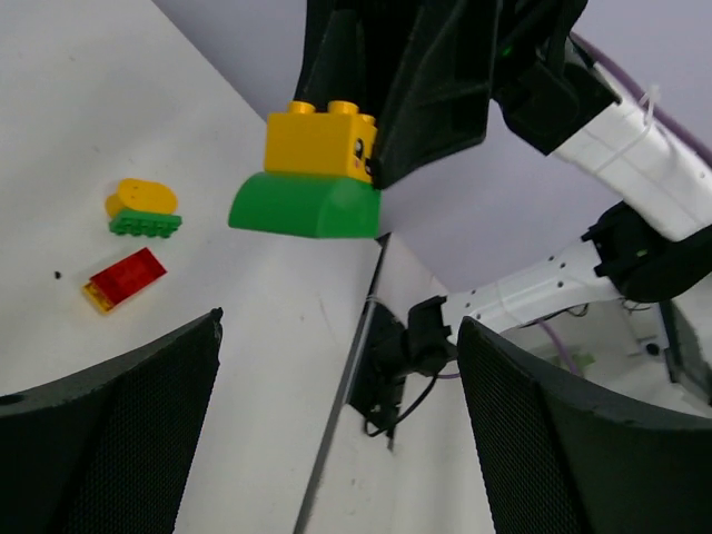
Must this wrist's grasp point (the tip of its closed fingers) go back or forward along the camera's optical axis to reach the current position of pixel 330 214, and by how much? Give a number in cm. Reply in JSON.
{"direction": "back", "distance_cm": 2.6}

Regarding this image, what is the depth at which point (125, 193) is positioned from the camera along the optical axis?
0.43 metres

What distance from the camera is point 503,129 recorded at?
691 millimetres

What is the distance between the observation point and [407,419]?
0.68m

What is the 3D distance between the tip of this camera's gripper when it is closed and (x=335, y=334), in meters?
0.48

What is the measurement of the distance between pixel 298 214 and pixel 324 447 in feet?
1.52

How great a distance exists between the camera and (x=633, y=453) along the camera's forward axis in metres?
0.06

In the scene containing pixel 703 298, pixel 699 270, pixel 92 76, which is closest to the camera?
pixel 699 270

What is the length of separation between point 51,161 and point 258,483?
380 mm

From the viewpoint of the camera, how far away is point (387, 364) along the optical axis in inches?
24.50

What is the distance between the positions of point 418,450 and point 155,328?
438mm

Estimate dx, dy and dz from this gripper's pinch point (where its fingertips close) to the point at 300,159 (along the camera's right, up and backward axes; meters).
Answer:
(-0.011, 0.052, 0.015)

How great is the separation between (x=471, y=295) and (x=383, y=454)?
0.25 meters

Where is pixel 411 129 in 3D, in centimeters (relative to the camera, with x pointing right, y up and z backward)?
(2.0, 4.9, -15.3)

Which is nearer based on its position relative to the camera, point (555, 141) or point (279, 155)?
point (279, 155)

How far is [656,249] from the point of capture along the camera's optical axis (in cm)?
39.9

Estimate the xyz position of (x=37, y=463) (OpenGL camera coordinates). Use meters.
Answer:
(-0.047, -0.029, -0.064)

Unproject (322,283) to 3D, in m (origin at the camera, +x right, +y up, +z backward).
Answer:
(-0.048, -0.020, -0.650)

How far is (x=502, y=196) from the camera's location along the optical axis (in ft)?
2.51

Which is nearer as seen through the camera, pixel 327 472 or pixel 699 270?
pixel 699 270

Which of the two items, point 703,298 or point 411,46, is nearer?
point 411,46

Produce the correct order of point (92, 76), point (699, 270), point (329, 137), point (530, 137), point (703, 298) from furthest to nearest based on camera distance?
point (703, 298) > point (92, 76) > point (699, 270) > point (530, 137) > point (329, 137)

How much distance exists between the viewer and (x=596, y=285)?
0.45 m

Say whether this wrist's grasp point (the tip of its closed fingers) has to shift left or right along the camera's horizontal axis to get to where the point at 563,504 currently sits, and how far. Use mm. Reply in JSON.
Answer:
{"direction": "right", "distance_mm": 41}

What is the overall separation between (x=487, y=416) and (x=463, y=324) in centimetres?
3.5

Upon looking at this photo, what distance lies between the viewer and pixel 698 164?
1.127 ft

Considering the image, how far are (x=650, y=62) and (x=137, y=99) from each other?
662mm
